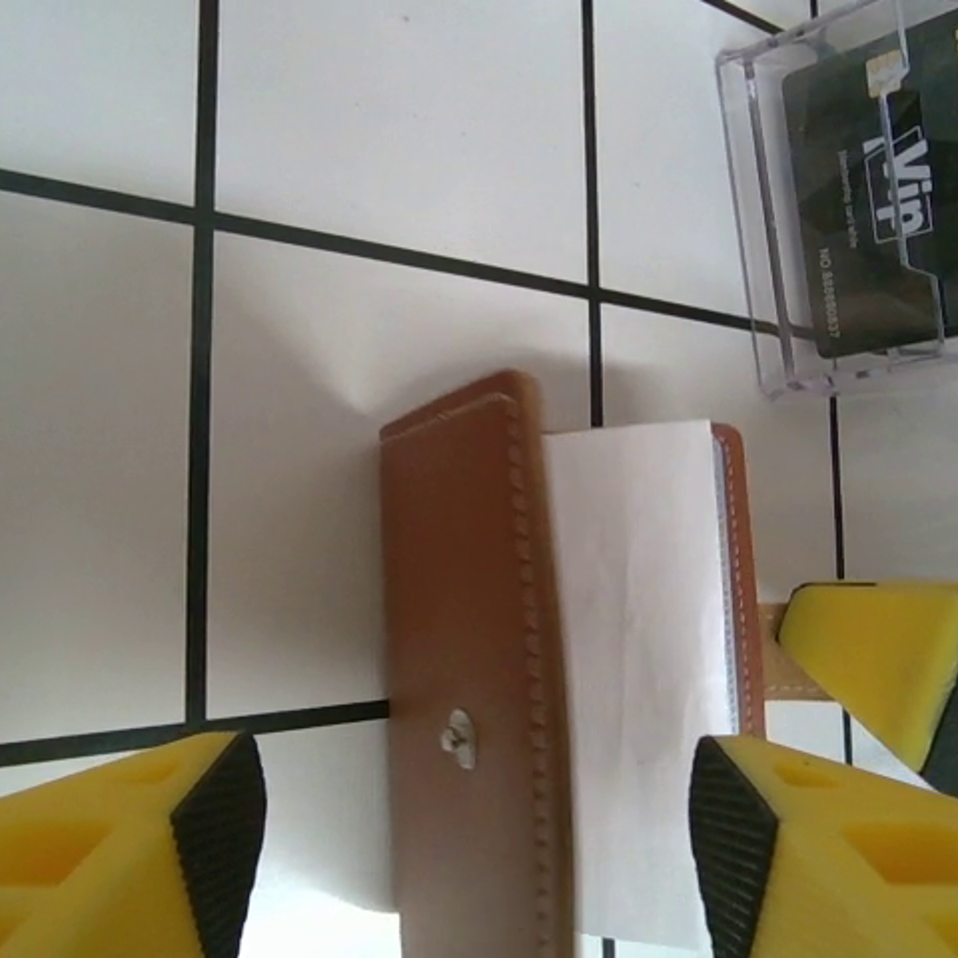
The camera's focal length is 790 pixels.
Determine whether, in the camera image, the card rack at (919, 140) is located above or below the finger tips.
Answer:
above
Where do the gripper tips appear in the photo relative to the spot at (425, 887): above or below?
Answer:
above
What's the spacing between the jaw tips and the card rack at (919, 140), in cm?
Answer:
22.1
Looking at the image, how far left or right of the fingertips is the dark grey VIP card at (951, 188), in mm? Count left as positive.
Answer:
-132
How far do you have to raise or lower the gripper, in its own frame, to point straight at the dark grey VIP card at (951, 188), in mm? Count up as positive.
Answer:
49
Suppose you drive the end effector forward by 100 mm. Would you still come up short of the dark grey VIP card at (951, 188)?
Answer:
yes
